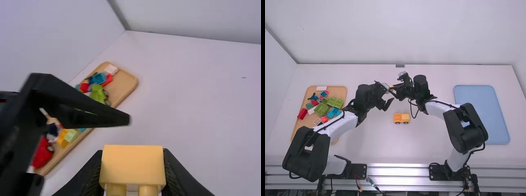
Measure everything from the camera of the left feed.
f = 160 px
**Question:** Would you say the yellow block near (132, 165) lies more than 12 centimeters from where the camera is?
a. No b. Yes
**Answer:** a.

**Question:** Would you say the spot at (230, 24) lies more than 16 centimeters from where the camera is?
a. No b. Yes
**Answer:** b.

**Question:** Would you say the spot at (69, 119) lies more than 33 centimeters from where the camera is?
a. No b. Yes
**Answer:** a.

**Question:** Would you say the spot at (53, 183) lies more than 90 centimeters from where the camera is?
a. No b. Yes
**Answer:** a.

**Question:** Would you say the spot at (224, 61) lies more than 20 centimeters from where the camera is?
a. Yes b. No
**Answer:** a.

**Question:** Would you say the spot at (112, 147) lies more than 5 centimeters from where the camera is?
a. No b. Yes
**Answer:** b.

